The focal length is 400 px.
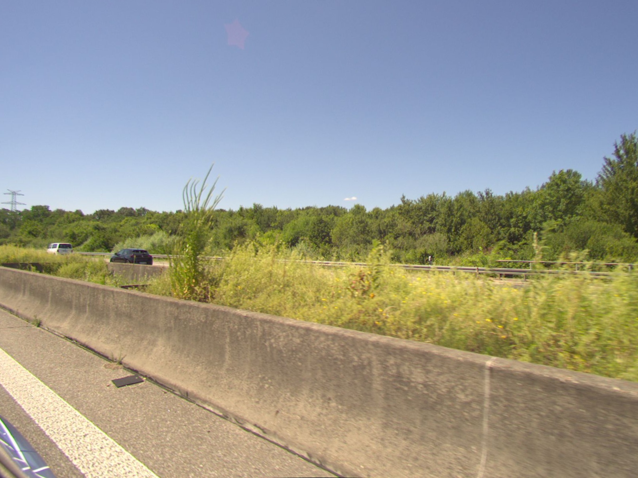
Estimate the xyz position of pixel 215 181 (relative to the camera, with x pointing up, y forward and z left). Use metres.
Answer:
(0.63, 4.54, 1.18)

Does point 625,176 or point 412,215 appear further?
point 412,215

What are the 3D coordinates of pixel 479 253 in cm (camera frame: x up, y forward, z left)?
(-90, 2500, -1014)

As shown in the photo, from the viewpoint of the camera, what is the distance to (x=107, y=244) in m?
69.0

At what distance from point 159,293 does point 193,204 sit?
7.25 meters

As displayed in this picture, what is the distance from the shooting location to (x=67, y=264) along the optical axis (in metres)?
14.4

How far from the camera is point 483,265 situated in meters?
24.5

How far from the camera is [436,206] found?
157 feet

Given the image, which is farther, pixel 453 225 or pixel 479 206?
pixel 479 206

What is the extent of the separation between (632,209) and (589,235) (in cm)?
1166

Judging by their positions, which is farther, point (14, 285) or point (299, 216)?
point (299, 216)

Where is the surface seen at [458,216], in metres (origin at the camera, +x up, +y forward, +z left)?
(2.46, 43.96, -15.52)

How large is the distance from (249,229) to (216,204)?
64137mm

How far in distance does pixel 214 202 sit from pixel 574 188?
41832mm

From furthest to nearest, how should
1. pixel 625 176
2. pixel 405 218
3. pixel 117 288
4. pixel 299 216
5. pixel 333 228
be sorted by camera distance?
pixel 299 216
pixel 333 228
pixel 405 218
pixel 625 176
pixel 117 288

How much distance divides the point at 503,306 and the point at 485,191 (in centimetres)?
5174

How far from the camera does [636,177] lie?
101ft

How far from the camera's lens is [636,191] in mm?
30707

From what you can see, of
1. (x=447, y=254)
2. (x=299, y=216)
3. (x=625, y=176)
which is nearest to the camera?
(x=447, y=254)

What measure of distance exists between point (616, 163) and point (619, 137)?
2197 millimetres

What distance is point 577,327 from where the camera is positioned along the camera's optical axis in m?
2.32

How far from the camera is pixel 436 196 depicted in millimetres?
47696

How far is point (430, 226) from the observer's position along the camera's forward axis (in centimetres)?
4510
